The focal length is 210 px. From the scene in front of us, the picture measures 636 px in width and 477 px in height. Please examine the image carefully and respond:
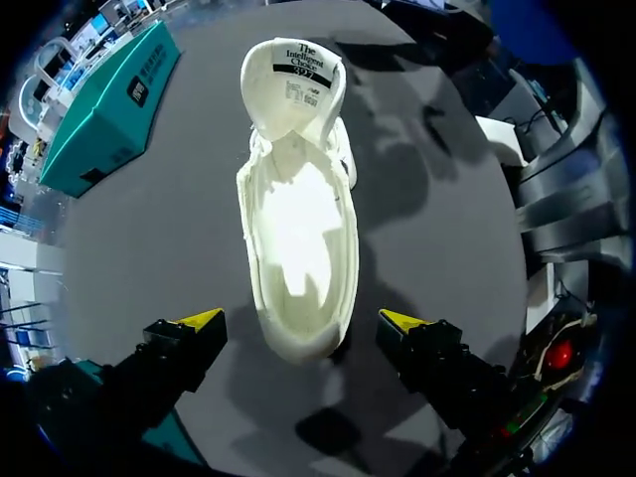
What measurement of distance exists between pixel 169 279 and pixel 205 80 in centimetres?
36.7

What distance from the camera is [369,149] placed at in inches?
9.74

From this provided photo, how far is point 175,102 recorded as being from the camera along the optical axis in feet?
0.930

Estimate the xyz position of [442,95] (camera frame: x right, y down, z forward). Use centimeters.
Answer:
(24.7, -26.1, 26.5)

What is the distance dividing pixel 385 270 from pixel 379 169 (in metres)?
0.123

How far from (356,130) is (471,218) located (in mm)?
201

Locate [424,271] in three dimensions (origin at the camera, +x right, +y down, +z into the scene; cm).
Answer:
(13.6, 4.1, 22.0)

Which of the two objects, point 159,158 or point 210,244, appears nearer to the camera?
point 210,244

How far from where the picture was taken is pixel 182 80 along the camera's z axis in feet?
0.971

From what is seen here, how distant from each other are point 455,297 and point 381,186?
172mm

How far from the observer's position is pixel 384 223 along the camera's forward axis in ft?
0.758

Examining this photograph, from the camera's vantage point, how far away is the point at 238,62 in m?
0.294

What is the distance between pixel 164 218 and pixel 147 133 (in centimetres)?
19.0

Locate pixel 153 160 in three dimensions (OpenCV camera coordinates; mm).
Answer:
(-259, -127, 262)

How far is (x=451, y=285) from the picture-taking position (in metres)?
0.215

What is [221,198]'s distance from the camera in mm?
244

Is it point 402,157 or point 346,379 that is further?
point 402,157

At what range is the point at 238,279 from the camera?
0.227 meters

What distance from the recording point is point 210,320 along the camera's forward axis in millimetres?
86

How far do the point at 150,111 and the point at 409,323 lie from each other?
488 mm
